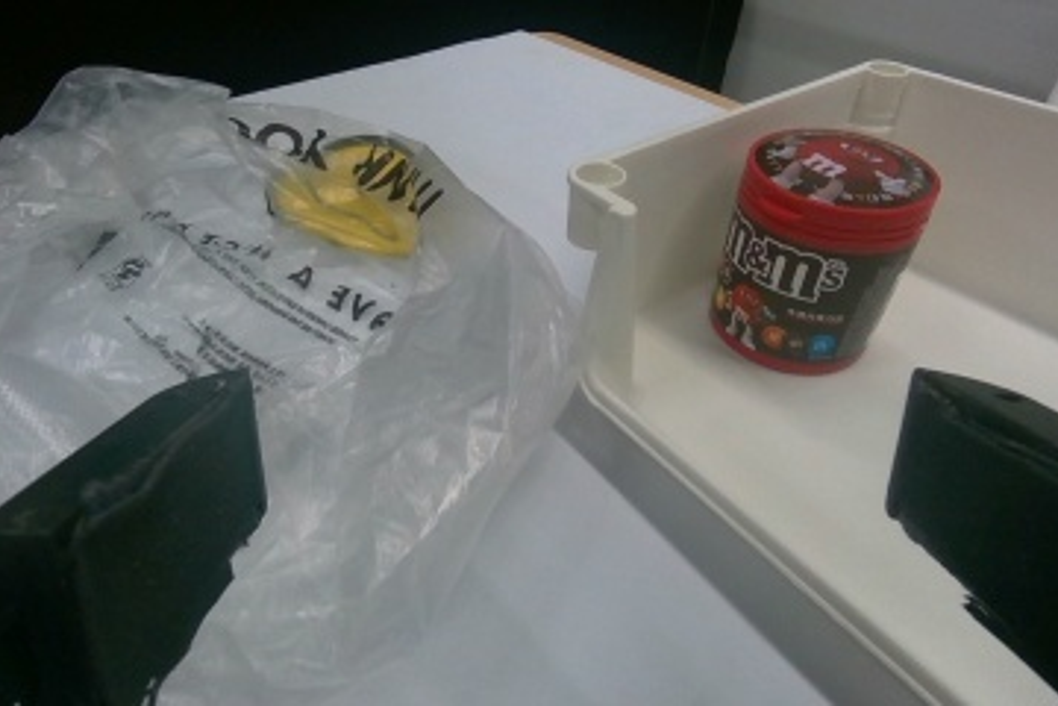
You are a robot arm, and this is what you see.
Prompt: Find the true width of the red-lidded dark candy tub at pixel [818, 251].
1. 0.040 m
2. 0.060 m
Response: 2

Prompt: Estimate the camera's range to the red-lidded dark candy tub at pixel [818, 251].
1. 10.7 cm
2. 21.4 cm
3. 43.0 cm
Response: 2

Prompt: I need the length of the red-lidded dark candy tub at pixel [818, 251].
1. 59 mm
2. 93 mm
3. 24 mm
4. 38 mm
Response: 2

